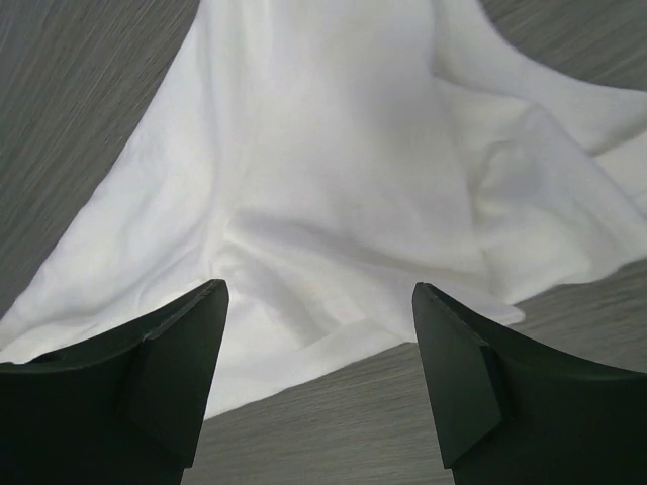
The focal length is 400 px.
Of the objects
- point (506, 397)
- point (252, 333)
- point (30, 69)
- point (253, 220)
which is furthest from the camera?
point (30, 69)

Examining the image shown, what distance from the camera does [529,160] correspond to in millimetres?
184

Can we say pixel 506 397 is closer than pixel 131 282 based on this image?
Yes

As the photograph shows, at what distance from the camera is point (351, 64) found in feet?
0.687

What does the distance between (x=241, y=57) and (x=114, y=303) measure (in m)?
0.264

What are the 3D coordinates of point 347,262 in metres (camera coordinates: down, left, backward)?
(0.013, -0.014, -0.247)

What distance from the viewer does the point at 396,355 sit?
25.2 centimetres

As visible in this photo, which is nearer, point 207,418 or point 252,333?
point 252,333

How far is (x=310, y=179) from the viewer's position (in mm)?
241

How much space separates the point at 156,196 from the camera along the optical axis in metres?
0.302

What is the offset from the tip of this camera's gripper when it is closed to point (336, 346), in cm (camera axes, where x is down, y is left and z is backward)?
(5.3, -1.0, -12.1)

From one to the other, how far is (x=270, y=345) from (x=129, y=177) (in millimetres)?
171

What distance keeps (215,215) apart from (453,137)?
0.168m

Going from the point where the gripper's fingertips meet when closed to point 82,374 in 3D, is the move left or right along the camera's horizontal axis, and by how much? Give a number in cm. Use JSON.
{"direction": "left", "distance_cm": 3.6}

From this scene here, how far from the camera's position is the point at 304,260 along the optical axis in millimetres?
261

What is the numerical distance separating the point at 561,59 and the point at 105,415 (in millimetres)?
205

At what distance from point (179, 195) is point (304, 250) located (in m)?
0.107

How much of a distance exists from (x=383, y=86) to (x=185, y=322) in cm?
15.8

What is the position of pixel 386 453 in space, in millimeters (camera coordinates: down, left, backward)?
(151, -44, -281)

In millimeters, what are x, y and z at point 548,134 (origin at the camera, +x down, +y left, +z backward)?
(-48, -101, -177)

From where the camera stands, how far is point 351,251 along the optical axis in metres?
0.243

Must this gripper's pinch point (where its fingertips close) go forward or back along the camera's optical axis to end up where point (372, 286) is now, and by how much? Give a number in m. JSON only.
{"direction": "forward", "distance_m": 0.095}

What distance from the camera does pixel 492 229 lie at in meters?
0.202

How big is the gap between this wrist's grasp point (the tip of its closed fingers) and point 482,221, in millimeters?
104

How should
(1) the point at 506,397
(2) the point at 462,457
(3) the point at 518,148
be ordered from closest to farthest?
(1) the point at 506,397 < (2) the point at 462,457 < (3) the point at 518,148

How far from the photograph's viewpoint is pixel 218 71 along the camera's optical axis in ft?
0.811

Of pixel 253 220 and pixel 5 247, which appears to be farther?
pixel 5 247
